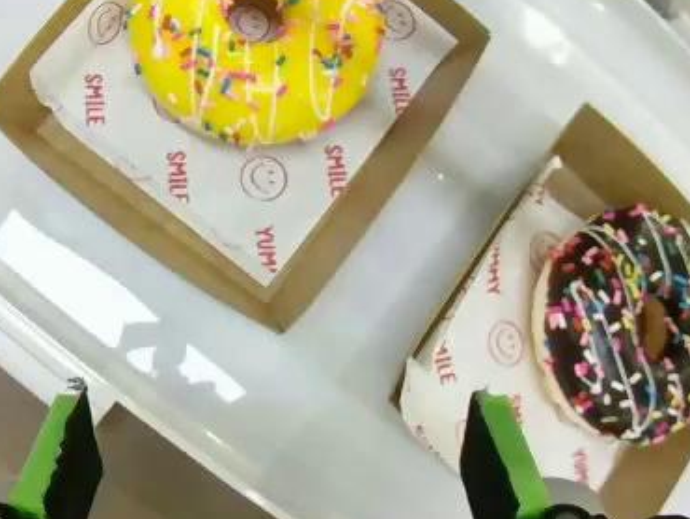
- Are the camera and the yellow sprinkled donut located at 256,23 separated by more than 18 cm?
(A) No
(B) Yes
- B
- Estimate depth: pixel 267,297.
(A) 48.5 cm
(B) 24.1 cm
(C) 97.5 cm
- B
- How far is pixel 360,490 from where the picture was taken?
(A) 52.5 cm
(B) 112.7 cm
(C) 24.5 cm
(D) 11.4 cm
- C
